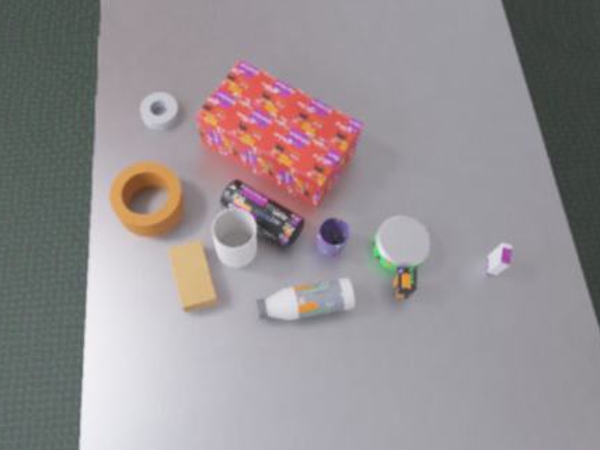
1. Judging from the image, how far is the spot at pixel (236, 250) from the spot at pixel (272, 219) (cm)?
9
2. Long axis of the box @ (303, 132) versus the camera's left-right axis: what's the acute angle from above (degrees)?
31
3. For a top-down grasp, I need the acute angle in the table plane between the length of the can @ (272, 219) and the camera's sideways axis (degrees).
32
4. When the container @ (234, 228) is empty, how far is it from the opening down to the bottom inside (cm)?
8
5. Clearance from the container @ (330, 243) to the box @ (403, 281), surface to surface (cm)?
9
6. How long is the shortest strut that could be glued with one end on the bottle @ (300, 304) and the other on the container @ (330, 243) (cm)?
4
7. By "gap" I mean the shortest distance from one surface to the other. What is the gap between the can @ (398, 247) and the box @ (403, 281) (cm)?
1
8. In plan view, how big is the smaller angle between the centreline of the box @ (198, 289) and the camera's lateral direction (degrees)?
72
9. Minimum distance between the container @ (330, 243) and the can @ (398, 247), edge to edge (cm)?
4
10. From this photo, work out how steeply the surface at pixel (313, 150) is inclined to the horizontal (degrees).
0
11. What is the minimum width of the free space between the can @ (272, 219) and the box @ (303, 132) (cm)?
4
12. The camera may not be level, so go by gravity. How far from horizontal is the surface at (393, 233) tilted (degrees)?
0
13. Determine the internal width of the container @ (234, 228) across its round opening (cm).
6
